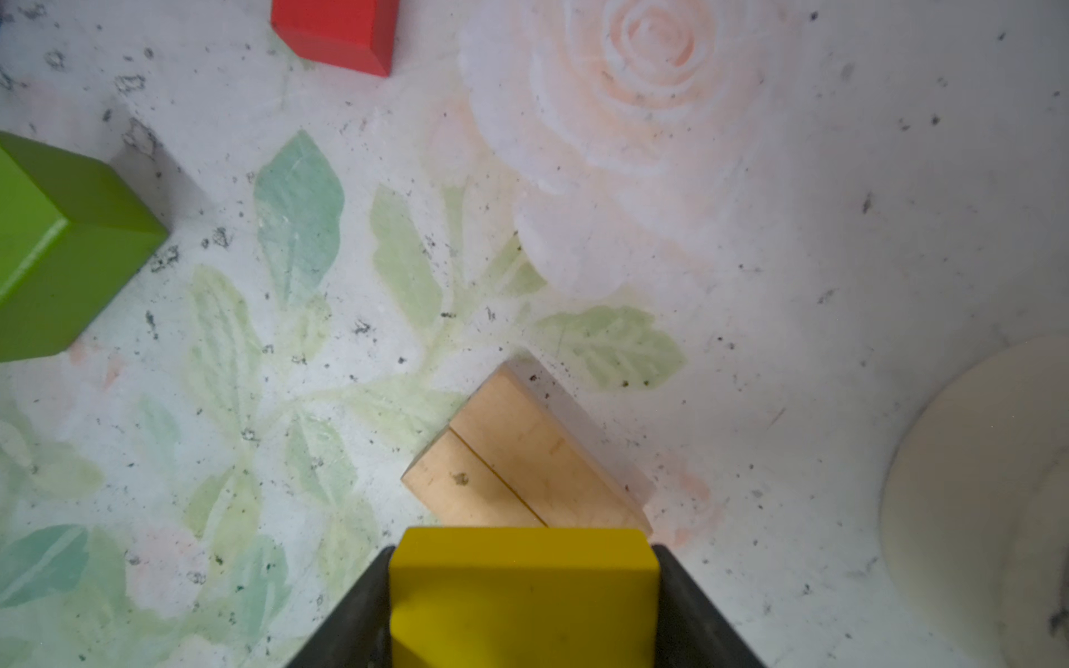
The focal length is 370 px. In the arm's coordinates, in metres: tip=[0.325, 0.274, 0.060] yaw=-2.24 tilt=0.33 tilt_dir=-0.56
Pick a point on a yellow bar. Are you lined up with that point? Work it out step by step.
Yellow bar: at (524, 590)
Spot straight below the gripper: (520, 568)
Error right in the picture ~ 0.001 m
Error up in the picture ~ 0.006 m (measured parallel to the ground, though from here the point appears below the landing spot)
Picture right, in the arm's axes = (cos(yaw), sin(yaw)) = (cos(-2.24), sin(-2.24)) = (-0.620, -0.784)
Picture up, in the arm's axes = (-sin(yaw), cos(yaw)) = (0.784, -0.620)
Move = error right * picture right + error up * picture up = 0.001 * (-0.620, -0.784) + 0.006 * (0.784, -0.620) = (0.004, -0.005) m
New position = tip + move = (0.325, 0.274) + (0.004, -0.005) = (0.329, 0.269) m
Length of the move = sqrt(0.004**2 + (-0.005)**2) = 0.006 m
Lined up (within 0.02 m)? 0.006 < 0.02, so yes
